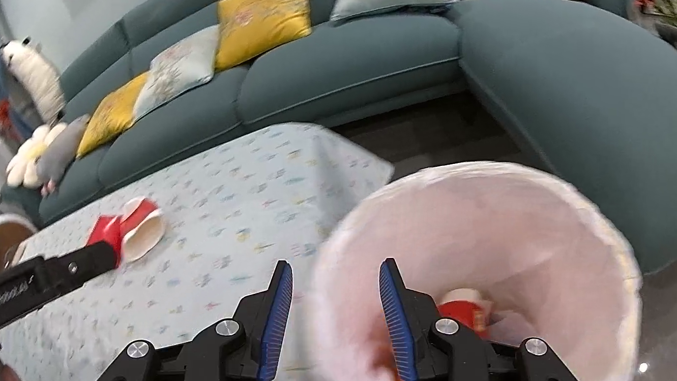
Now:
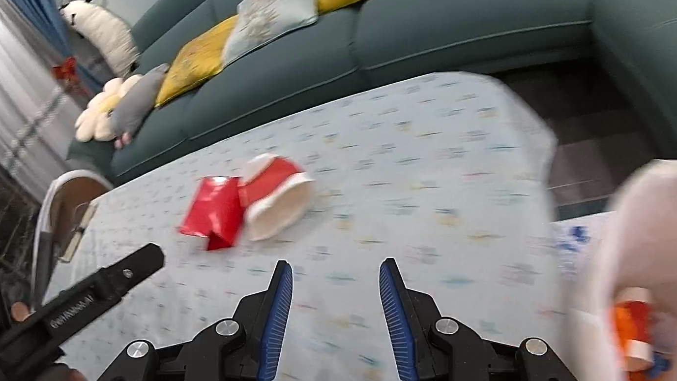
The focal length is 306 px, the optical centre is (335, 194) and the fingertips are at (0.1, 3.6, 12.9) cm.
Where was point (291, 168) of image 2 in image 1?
[152, 206]
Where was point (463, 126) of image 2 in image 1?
[273, 167]
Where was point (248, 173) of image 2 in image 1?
[126, 211]
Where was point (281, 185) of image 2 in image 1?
[144, 219]
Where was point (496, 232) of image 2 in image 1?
[272, 242]
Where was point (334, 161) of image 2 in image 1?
[185, 201]
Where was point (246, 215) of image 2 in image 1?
[122, 243]
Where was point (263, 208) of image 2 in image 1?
[130, 236]
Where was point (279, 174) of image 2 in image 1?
[144, 211]
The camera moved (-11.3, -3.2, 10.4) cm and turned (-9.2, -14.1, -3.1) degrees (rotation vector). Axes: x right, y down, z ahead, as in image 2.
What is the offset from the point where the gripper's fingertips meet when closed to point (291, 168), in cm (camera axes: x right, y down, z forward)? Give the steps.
Match in image 1: (152, 206)
Lens distortion: too large to triangulate
Depth by eye ≈ 32.9 cm
Right of the camera = (x − centre x) × depth ÷ focal length = (291 − 335) × 32.9 ÷ 306 = -4.7 cm
Down from the camera = (y − centre y) × depth ÷ focal length = (168 − 194) × 32.9 ÷ 306 = -2.8 cm
Offset = (right, down, depth) − fingertips = (-4.7, -2.8, 32.9) − (0.1, 3.6, 12.9) = (-4.8, -6.4, 20.0) cm
Between the fingers? no
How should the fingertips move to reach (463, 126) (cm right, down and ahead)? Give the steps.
Match in image 1: (273, 167)
Lens distortion: too large to triangulate
Depth by eye ≈ 29.3 cm
Right of the camera ≈ 13.3 cm
Down from the camera ≈ -7.1 cm
Offset = (right, down, depth) − fingertips = (13.3, -7.1, 29.3) − (0.1, 3.6, 12.9) = (13.2, -10.7, 16.4) cm
Between the fingers? no
